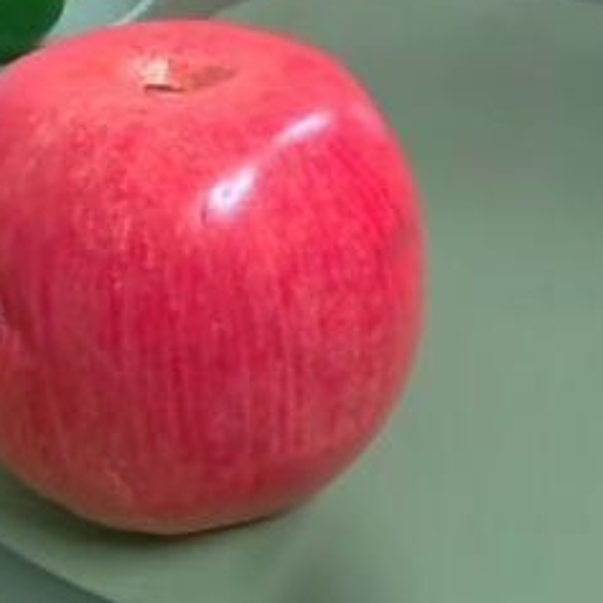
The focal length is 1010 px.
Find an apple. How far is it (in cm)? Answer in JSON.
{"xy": [169, 217], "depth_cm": 12.5}
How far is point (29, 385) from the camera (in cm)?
13.1
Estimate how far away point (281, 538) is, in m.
0.16
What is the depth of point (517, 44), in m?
0.32
